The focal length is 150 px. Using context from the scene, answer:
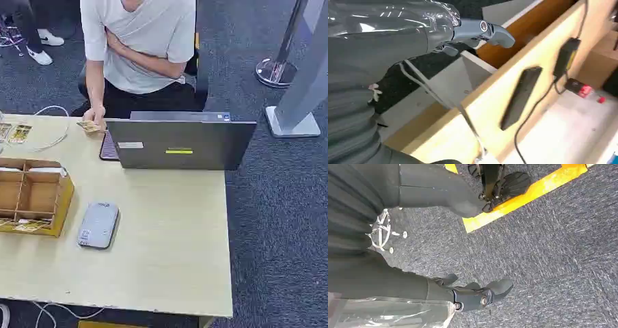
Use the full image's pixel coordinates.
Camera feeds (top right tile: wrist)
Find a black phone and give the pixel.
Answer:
(521,97)

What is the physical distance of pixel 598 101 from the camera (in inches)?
28.80
